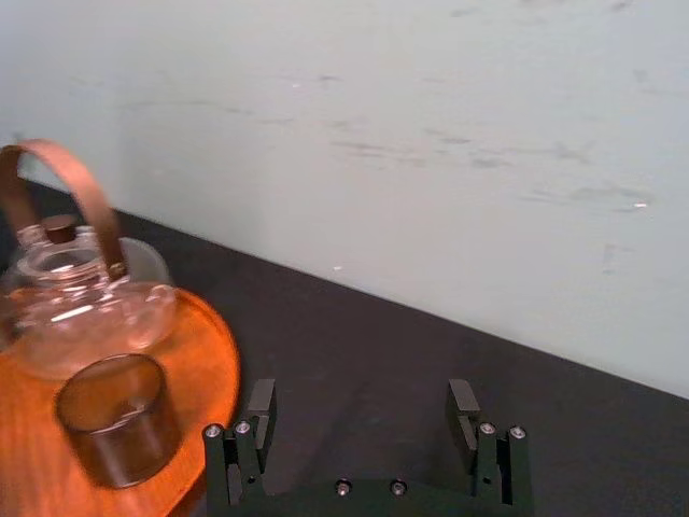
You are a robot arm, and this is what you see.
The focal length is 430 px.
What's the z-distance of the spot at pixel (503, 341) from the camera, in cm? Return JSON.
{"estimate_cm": 41.2}
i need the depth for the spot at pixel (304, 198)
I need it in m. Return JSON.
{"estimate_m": 0.477}
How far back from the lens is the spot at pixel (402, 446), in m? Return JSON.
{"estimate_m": 0.311}
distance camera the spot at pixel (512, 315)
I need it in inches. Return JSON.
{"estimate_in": 16.2}
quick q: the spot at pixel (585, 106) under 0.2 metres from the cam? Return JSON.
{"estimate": false}
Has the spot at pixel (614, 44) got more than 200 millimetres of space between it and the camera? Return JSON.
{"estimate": true}
